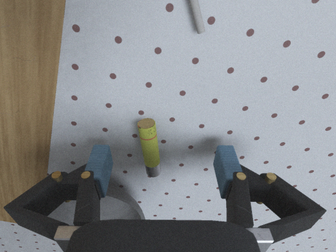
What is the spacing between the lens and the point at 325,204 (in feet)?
0.633

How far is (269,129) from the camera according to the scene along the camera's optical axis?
0.135 m

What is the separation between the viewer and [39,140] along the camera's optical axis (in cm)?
13.5

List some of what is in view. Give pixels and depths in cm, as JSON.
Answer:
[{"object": "battery", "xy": [149, 146], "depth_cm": 12.8}]

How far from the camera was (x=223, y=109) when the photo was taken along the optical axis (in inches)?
4.90

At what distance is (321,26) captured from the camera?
0.318 ft

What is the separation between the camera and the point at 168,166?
0.156m

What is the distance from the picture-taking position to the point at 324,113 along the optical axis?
0.128m

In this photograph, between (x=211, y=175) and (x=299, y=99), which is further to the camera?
(x=211, y=175)

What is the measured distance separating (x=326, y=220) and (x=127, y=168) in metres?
0.196

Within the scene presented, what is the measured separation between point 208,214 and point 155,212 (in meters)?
0.050

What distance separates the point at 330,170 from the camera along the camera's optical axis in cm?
16.2

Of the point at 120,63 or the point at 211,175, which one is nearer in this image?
the point at 120,63

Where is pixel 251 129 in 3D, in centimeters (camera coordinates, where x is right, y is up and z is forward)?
(5.2, -0.2, 13.5)

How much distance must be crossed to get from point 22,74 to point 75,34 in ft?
0.121

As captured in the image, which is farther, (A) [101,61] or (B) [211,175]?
(B) [211,175]

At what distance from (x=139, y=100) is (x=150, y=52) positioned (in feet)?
0.091

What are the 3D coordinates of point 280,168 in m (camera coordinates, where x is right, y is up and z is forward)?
(0.082, -0.031, 0.160)
